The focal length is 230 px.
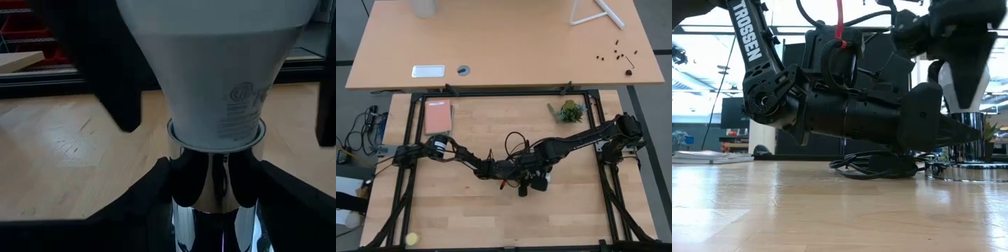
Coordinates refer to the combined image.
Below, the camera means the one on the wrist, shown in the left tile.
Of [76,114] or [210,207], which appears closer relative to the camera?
[210,207]

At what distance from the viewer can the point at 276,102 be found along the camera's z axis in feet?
0.990

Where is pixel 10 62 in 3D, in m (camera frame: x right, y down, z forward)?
(-0.429, -0.174, 0.692)

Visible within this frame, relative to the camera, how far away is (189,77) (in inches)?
2.48

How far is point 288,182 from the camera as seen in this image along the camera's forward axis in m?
0.076

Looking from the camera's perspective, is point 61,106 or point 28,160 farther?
point 61,106

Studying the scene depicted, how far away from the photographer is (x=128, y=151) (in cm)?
22.5

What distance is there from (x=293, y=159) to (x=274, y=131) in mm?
49

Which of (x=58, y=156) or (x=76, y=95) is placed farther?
(x=76, y=95)

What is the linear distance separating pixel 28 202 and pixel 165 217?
0.143 m

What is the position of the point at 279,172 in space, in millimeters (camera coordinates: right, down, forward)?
(43, 18, 85)

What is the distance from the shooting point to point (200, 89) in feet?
0.211

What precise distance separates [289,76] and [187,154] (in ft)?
1.151

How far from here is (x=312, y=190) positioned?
2.72 inches

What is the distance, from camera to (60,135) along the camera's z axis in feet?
0.884

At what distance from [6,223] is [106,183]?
15.3 cm

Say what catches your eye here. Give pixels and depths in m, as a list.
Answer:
- lightbulb (215, 70): 0.059 m

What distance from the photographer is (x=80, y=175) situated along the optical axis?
20.0cm
